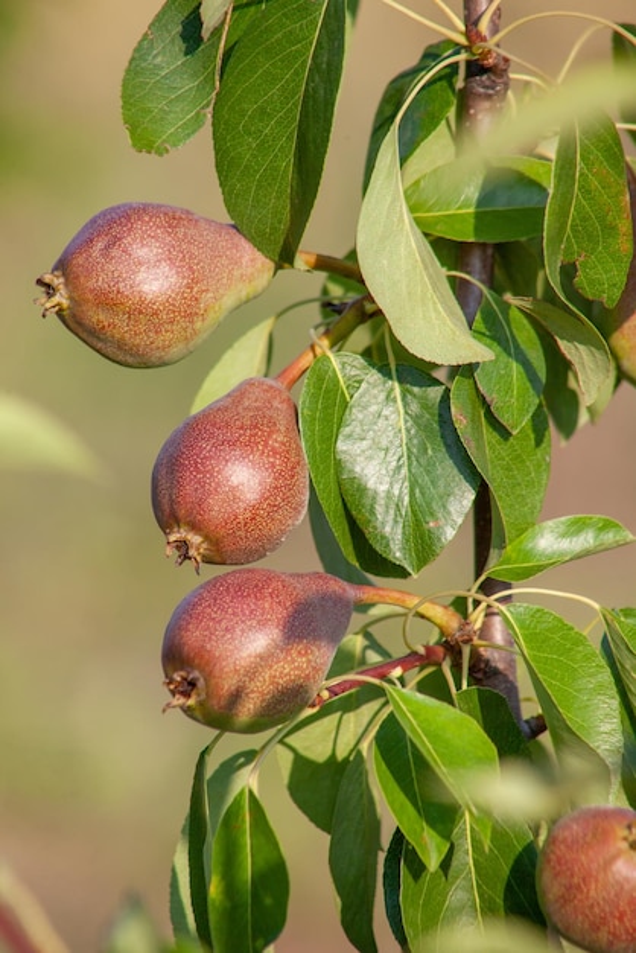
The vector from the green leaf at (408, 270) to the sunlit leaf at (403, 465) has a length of 0.061 metres.
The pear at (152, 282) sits 0.599 metres from the camera.
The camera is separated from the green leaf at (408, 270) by 0.594 metres.
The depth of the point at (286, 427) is 0.605 metres.
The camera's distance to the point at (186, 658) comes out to 0.561 metres.
